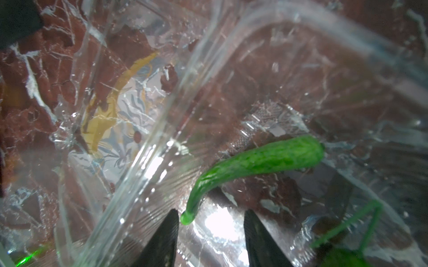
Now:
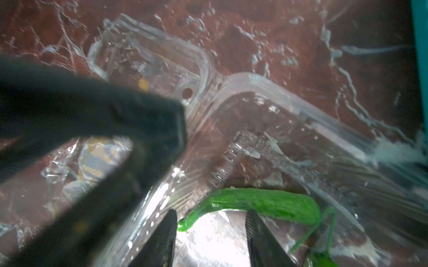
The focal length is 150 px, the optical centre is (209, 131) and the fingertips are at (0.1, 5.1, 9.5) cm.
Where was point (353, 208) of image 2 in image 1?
[402, 205]
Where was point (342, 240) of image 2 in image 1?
[378, 239]
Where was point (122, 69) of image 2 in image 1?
[121, 27]
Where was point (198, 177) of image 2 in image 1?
[203, 152]
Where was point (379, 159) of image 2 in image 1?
out of view
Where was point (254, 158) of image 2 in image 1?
[273, 135]
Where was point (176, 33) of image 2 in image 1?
out of view
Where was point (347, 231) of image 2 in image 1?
[389, 230]
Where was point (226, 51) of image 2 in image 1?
out of view
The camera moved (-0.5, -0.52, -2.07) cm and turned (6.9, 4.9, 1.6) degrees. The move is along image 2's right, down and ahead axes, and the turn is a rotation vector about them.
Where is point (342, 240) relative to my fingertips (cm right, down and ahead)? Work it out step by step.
Same point in image 1: (378, 239)
Lens distortion: small
With the camera's turn undone = (378, 239) rotated by (-6.9, -4.9, -1.6) degrees = (368, 252)
Disparity in x = 368 - 342 = 26 px
Pixels from centre = 368 - 209 = 159 px
Depth = (focal length · move right - pixels from centre · move ahead) / disparity = (150 · (-0.5) - 159 · (-2.07)) / 26 = (-75 - (-329.13)) / 26 = 254.13 / 26 = 9.8 cm
Right of the camera ≈ 8.6 cm
Down from the camera ≈ 6.6 cm
Offset = (right, down, depth) - fingertips = (8.6, 6.6, 9.8) - (0.1, 5.1, 9.5) = (8.5, 1.5, 0.3) cm
Between the fingers? no
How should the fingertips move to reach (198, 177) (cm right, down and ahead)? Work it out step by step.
Same point in image 1: (203, 152)
Lens distortion: small
With the camera's turn undone = (203, 152) rotated by (-6.9, -4.9, -1.6) degrees = (191, 171)
Disparity in x = 191 - 198 = -7 px, too small to triangulate
Estimated depth ≈ 12.9 cm
Right of the camera ≈ -0.9 cm
Down from the camera ≈ 3.7 cm
Offset = (right, down, depth) - fingertips = (-0.9, 3.7, 12.9) - (0.1, 5.1, 9.5) = (-1.0, -1.4, 3.4) cm
Between the fingers? no
